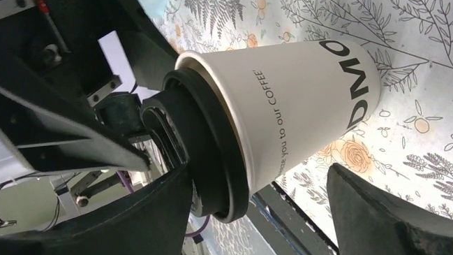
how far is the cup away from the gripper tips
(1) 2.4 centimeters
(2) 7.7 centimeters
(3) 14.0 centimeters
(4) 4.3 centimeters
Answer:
(4)
